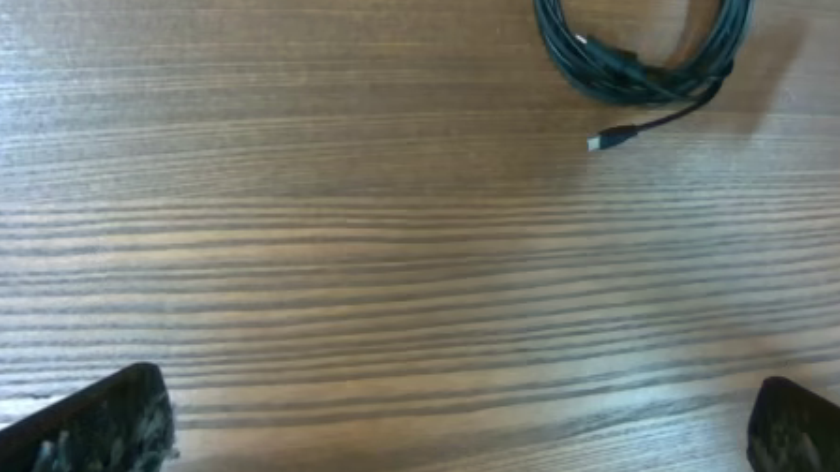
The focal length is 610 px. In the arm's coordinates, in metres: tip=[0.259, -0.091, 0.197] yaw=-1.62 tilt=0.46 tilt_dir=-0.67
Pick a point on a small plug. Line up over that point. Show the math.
Small plug: at (614, 135)
Where the gripper would land: (344, 219)
Error right in the image ≈ 0.146 m
Error up in the image ≈ 0.042 m
Image right, in the arm's axes = (cos(yaw), sin(yaw)) = (cos(-1.62), sin(-1.62)) = (-0.049, -0.999)
Image up, in the arm's axes = (-sin(yaw), cos(yaw)) = (0.999, -0.049)
Move = error right × image right + error up × image up = 0.146 × (-0.049, -0.999) + 0.042 × (0.999, -0.049) = (0.035, -0.148) m
New position = tip + move = (0.259, -0.091) + (0.035, -0.148) = (0.294, -0.239) m
Length of the move = √(0.035² + (-0.148)²) = 0.152 m
Already lined up (within 0.02 m)? 0.152 ≥ 0.02, so no
